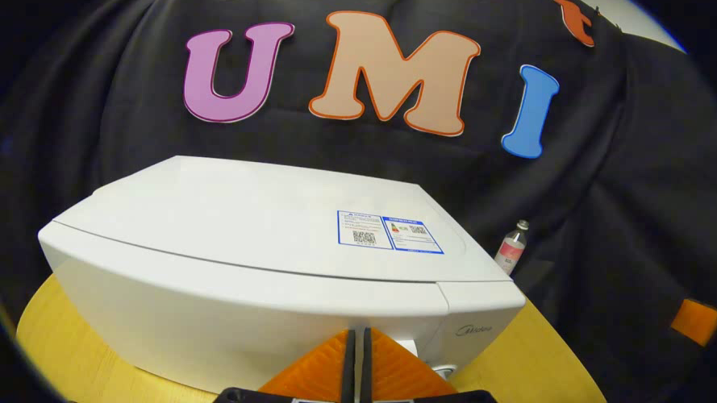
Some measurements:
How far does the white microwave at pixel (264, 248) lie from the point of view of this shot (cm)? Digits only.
15.0
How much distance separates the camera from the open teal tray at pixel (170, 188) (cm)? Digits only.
no open teal tray in view
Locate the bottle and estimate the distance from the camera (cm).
(513, 247), 48.3 cm
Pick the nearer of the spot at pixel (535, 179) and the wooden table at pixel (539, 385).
wooden table at pixel (539, 385)
